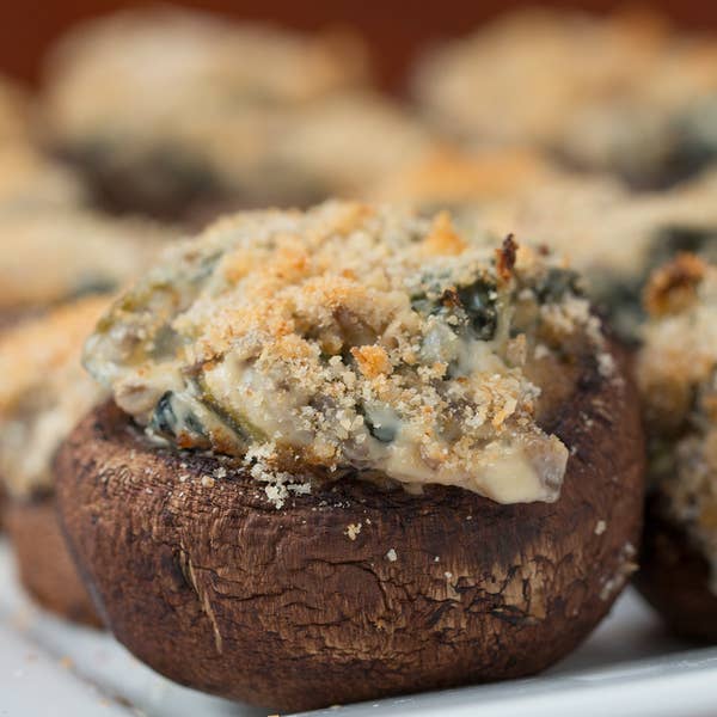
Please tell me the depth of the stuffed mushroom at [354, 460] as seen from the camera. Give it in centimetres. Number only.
15.9
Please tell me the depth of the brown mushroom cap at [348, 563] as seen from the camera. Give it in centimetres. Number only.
16.1
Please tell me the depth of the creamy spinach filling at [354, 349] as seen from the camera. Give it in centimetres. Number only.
16.3
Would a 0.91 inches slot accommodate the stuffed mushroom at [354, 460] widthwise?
No.
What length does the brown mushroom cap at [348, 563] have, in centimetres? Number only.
4.9
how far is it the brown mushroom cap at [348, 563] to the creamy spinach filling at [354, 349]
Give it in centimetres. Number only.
1.9
